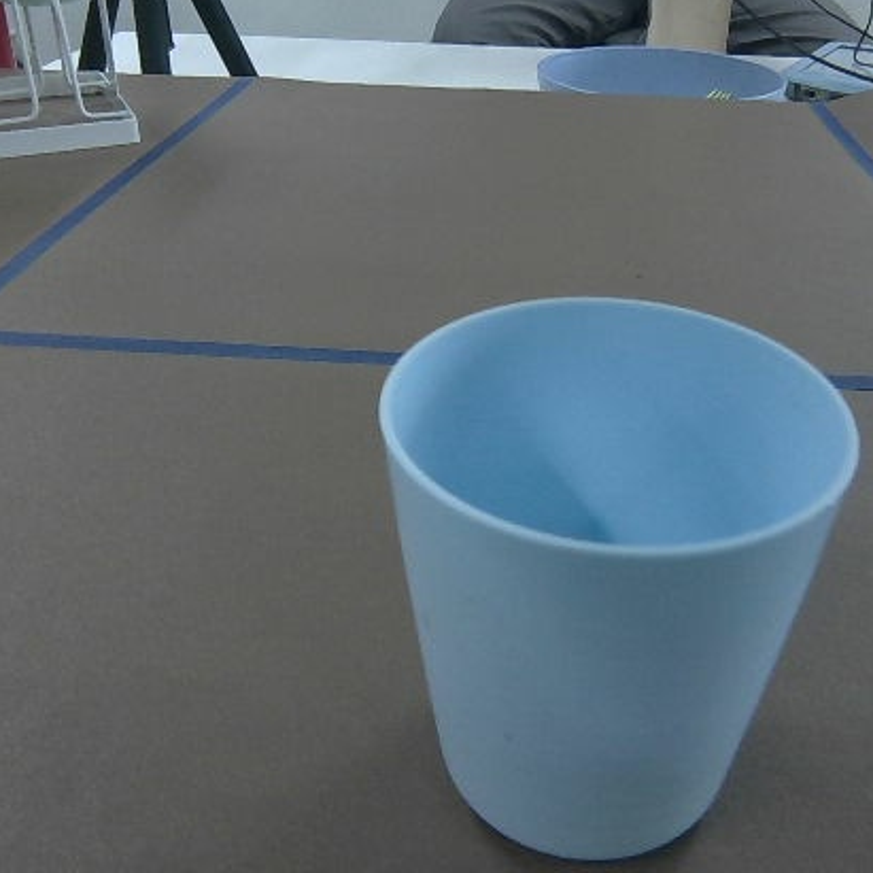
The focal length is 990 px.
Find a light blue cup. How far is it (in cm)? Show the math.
Position in the image: (623, 474)
Edge pixels: (469, 801), (668, 307)
Size in the image = sqrt((668 - 469)**2 + (801 - 307)**2) = 533 px
Physical size ~ 10.4 cm
Distance = focal length * physical size / size in the image = 990 * 10.4 / 533 = 19.3 cm
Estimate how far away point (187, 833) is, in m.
0.19
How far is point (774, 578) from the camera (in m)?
0.15
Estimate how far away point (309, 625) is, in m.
0.24
